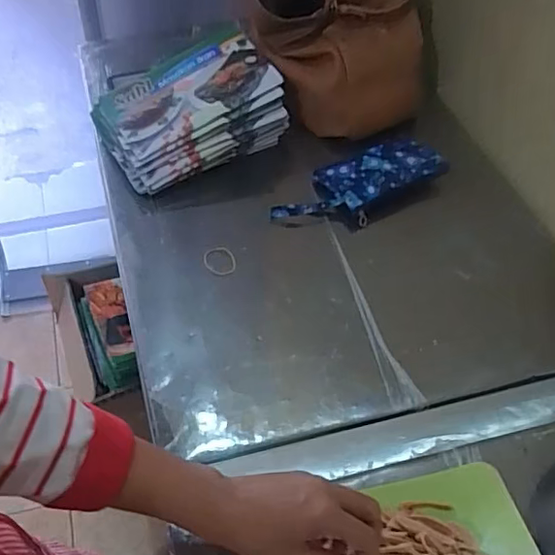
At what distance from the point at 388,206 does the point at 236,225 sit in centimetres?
23.7

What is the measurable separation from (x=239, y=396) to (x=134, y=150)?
0.428 meters

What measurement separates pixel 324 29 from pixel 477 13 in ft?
1.727

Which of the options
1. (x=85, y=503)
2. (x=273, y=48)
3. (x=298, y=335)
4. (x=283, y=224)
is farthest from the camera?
(x=273, y=48)

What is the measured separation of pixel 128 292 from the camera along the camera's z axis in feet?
2.468

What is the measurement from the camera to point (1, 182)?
6.503ft

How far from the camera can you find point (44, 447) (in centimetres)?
32.9

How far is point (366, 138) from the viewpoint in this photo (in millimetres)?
979

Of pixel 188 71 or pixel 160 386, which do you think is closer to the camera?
pixel 160 386

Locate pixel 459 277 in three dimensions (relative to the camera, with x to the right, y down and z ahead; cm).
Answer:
(24.7, 0.3, 79.4)

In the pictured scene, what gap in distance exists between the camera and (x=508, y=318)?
0.751 m

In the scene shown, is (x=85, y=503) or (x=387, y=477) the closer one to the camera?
(x=85, y=503)

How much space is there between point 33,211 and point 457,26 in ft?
4.812

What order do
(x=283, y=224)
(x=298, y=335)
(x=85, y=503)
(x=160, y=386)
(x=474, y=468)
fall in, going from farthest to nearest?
(x=283, y=224) > (x=298, y=335) > (x=160, y=386) > (x=474, y=468) > (x=85, y=503)

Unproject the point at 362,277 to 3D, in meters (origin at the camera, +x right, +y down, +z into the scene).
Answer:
(0.118, 0.002, 0.805)

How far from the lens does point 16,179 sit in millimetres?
1965

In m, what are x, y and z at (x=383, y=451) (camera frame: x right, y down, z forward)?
(0.112, 0.187, 0.586)

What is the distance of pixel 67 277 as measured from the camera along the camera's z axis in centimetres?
113.2

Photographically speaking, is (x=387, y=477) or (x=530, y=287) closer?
(x=387, y=477)

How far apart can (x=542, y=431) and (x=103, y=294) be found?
2.499 feet

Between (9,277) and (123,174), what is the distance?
94.0 centimetres

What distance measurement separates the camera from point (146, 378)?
66.5cm

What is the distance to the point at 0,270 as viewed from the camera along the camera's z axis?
161.5 cm
